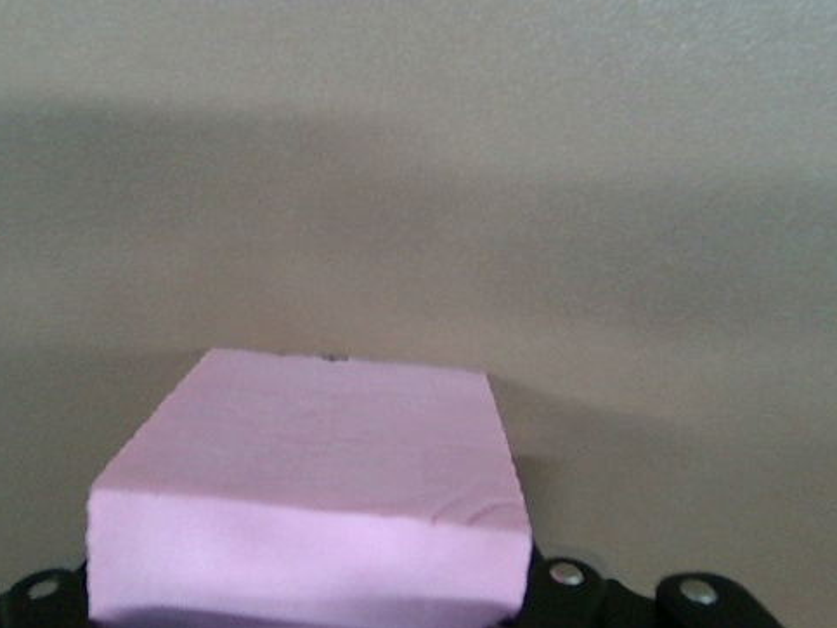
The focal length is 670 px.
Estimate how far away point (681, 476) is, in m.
0.155
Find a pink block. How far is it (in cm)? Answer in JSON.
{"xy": [305, 509], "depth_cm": 9.6}
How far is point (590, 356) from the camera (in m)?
0.147
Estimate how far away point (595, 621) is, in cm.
10.1
